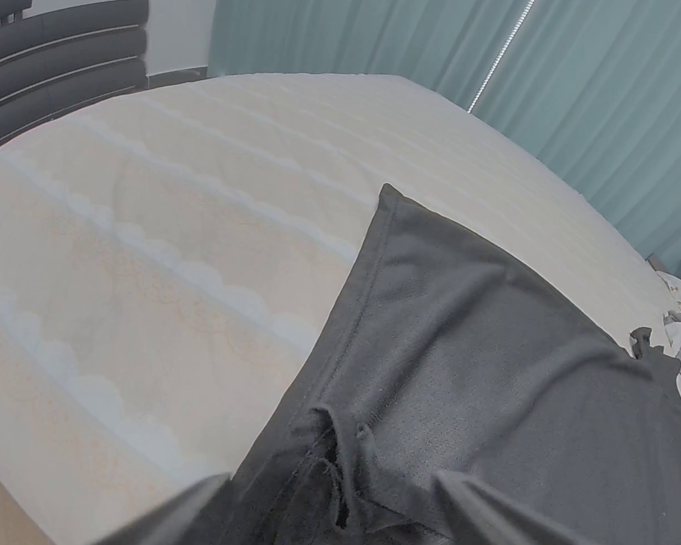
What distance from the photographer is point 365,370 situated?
13.8 centimetres

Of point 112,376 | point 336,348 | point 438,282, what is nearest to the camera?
point 112,376

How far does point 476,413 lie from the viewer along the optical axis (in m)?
0.138

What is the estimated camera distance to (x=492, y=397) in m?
0.147

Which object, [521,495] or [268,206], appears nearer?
[521,495]

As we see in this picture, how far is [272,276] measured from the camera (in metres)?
0.161

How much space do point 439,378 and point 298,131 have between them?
0.300m

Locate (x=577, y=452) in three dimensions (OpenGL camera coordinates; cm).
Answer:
(16.7, -11.5, -14.0)

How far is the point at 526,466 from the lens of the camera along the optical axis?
123 mm

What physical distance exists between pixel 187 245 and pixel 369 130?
33.4 centimetres

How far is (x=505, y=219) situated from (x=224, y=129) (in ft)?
1.134

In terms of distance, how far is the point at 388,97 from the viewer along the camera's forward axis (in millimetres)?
655

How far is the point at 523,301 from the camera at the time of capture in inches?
8.90

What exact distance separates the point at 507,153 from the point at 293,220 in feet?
2.648

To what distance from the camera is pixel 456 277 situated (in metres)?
0.207

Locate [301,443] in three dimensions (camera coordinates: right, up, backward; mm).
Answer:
(-16, -68, -103)

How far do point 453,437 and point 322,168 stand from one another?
0.246m

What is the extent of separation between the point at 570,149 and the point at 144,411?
5.801 feet

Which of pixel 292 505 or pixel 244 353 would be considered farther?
pixel 244 353

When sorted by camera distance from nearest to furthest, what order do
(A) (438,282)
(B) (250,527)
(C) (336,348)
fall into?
(B) (250,527)
(C) (336,348)
(A) (438,282)

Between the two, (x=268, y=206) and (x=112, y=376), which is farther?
(x=268, y=206)

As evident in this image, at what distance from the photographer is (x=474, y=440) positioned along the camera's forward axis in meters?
0.126

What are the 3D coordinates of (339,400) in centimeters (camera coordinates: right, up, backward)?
(0.0, -5.8, -12.3)
